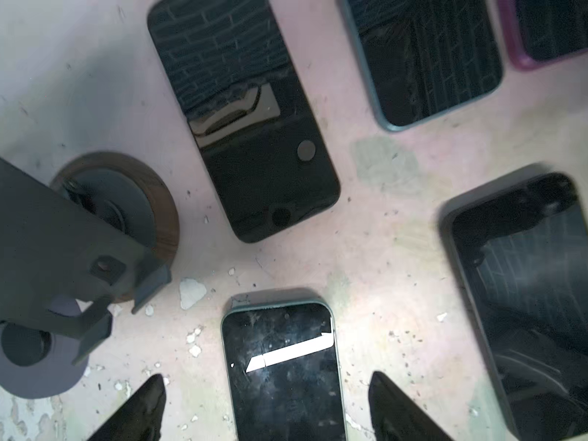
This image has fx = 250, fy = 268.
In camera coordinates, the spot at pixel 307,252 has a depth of 161 millimeters.
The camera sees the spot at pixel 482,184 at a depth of 167 millimeters.
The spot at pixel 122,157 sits 154 millimeters from the camera.
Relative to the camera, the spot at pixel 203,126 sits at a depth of 153 millimeters.
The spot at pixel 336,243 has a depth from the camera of 162 millimeters.
